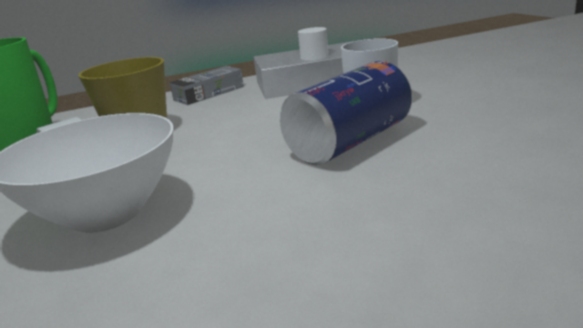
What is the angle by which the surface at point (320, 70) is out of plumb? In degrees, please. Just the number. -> 0
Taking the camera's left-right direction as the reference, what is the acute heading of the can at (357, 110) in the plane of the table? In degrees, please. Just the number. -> 45
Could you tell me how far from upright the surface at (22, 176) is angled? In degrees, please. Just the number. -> 29
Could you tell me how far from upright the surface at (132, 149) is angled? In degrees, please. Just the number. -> 33
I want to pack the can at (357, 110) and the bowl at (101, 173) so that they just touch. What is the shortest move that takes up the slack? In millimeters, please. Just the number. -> 97
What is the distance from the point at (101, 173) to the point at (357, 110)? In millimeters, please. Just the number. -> 211
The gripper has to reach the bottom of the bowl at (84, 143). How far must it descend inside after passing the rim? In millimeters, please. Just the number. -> 59
